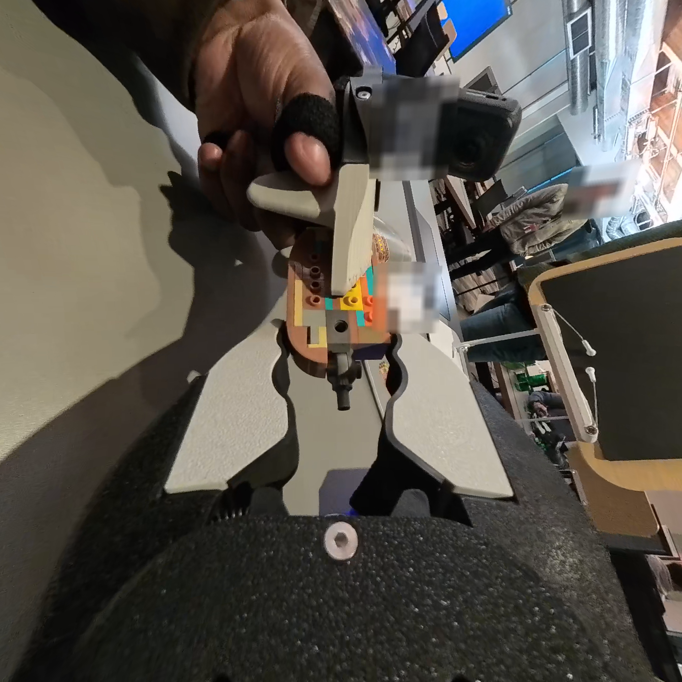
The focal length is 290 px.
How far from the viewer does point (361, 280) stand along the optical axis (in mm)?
126

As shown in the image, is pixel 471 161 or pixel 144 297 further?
pixel 471 161

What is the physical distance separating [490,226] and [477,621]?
3.638 metres

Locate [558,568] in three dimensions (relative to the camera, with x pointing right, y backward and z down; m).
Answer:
(0.039, -0.051, 0.040)

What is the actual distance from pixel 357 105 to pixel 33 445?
0.193 m

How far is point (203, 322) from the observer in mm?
178

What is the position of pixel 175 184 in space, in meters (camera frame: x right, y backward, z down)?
(-0.110, -0.191, -0.104)

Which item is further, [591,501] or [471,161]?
[591,501]

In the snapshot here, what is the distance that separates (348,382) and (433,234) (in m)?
0.685

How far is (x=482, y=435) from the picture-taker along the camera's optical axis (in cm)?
7.5

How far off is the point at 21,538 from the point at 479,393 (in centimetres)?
16.6

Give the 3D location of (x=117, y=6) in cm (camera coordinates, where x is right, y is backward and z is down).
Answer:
(-12.4, -15.8, -18.5)

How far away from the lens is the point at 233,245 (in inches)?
8.43

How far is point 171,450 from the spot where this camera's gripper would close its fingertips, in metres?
0.093

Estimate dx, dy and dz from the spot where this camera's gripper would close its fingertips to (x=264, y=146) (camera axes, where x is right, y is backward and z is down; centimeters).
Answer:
(-4.6, -2.8, -10.9)

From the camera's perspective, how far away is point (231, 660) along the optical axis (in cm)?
3.8

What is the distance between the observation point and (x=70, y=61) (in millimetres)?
161

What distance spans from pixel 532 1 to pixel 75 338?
760.8 centimetres

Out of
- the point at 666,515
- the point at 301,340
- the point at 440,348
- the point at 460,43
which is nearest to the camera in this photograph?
the point at 301,340

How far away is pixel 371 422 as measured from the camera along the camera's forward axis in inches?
11.13

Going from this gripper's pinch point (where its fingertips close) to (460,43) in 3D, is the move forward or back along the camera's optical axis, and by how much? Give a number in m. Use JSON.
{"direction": "forward", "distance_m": 4.544}

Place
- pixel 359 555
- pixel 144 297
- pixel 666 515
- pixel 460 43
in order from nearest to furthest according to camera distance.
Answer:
pixel 359 555 < pixel 144 297 < pixel 666 515 < pixel 460 43

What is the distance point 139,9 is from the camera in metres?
0.157

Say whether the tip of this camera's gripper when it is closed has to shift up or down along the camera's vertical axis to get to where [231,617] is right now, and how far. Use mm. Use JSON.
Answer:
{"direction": "down", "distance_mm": 48}

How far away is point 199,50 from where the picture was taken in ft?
0.539

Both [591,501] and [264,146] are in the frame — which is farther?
[591,501]

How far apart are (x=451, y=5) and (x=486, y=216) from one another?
11.553 ft
